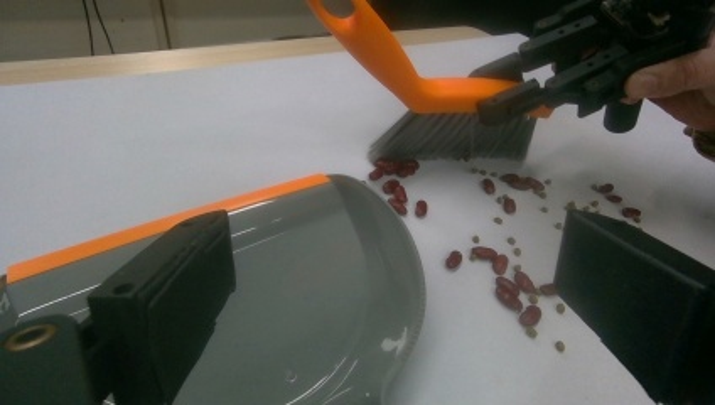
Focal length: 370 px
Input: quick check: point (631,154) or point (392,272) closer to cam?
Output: point (392,272)
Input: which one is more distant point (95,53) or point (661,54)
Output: point (95,53)
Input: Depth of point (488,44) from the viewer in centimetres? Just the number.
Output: 56.8
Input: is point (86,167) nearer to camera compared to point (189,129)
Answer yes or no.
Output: Yes.
